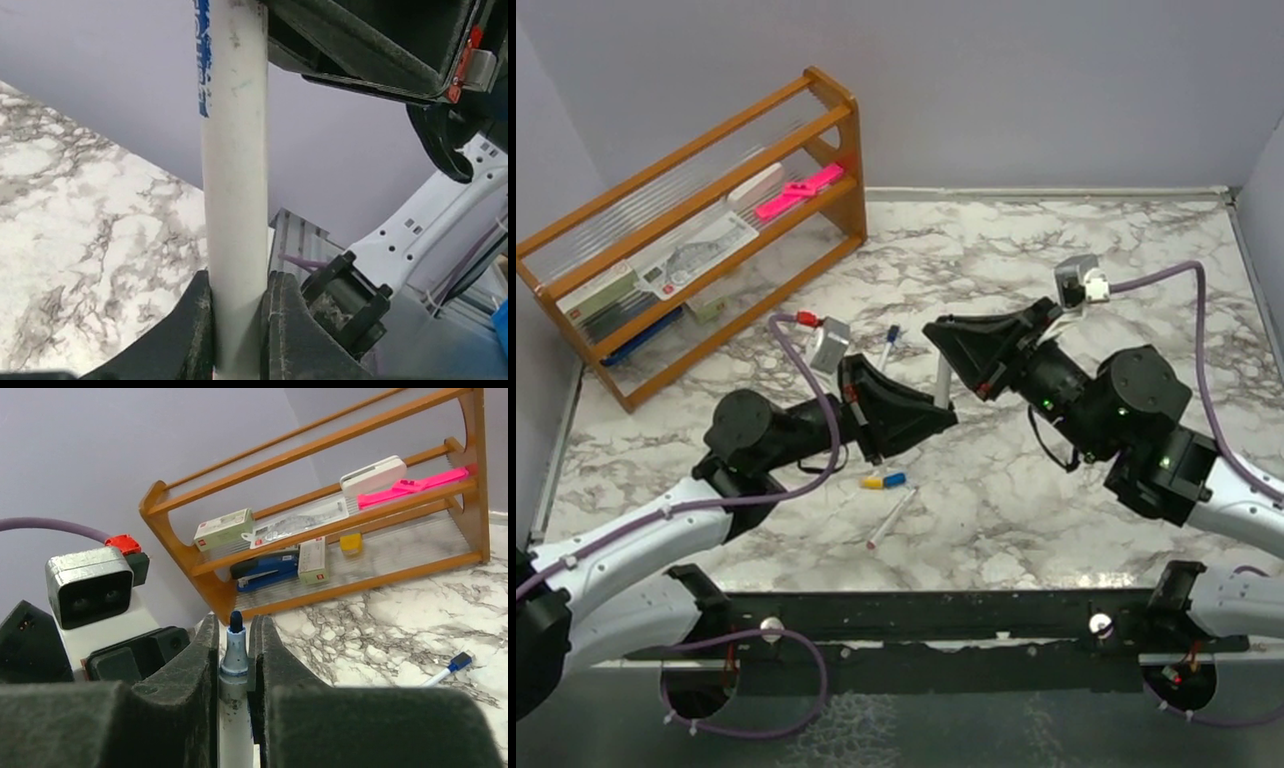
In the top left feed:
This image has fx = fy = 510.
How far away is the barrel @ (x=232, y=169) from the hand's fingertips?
0.049 m
